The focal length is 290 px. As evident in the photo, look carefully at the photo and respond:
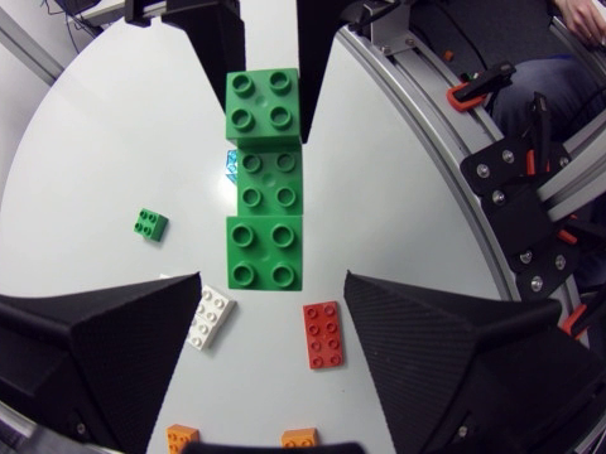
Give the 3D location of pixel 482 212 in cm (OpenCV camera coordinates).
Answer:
(16.7, -1.0, 22.7)

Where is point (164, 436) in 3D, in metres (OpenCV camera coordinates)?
(-0.156, 0.262, 0.249)

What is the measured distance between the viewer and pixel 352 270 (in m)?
0.273

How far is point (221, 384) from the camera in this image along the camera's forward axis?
0.856 feet

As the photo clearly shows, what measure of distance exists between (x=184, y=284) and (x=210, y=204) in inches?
9.18

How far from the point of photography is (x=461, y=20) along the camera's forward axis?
117.6cm

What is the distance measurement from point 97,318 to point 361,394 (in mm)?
261

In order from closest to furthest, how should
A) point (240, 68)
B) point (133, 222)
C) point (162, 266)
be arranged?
point (240, 68)
point (162, 266)
point (133, 222)

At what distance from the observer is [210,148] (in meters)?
0.336

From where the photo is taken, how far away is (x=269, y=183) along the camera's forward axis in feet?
0.415

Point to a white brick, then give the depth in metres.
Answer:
[212, 314], 0.259 metres

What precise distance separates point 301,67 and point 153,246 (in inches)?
11.26

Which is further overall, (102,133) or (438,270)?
(102,133)

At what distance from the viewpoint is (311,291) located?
27.4cm

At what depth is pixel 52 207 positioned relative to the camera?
37.1 cm

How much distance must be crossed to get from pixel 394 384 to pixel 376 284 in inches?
1.28

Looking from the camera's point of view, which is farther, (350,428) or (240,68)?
(350,428)

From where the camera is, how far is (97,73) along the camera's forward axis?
1.495 feet
